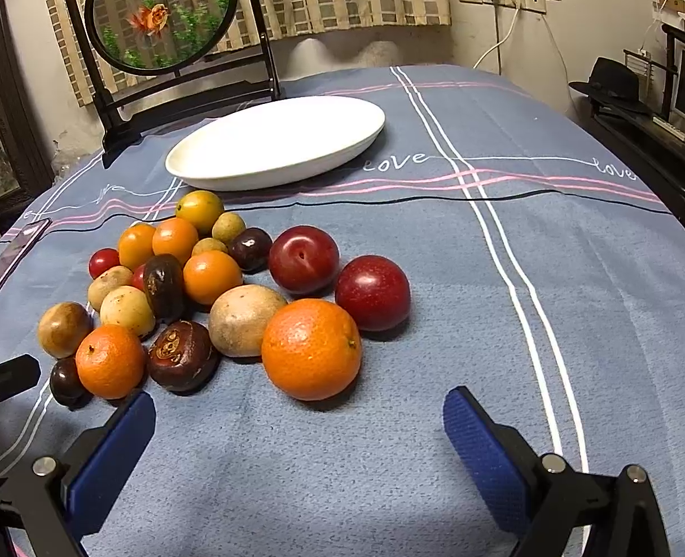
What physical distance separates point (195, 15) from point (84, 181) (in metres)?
0.354

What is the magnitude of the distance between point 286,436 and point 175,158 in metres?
0.352

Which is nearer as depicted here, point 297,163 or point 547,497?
point 547,497

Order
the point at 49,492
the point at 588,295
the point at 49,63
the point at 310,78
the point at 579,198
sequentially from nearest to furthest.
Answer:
the point at 49,492 < the point at 588,295 < the point at 579,198 < the point at 310,78 < the point at 49,63

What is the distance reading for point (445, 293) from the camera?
0.644 feet

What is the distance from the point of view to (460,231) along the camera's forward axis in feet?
0.769

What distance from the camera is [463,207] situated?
0.252 m

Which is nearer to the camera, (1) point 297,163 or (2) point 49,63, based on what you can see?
(1) point 297,163

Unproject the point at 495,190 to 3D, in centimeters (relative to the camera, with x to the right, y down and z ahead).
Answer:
(12.6, -7.2, 25.8)

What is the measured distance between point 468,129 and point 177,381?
378 mm

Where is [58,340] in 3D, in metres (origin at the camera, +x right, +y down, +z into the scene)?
(-0.195, 0.042, 0.178)

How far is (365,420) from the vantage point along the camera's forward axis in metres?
0.147

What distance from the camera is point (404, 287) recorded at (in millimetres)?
170

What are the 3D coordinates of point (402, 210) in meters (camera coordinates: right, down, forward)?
(0.046, -0.052, 0.260)

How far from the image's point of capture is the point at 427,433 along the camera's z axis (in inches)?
5.43

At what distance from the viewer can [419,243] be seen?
0.231m

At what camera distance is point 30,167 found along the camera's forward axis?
3.421 feet

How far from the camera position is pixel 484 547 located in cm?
9.6

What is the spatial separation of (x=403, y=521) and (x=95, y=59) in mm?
801

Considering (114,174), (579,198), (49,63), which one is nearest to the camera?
(579,198)

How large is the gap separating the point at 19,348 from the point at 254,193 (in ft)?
0.879

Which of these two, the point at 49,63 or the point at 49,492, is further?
the point at 49,63

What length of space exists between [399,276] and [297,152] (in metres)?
0.255
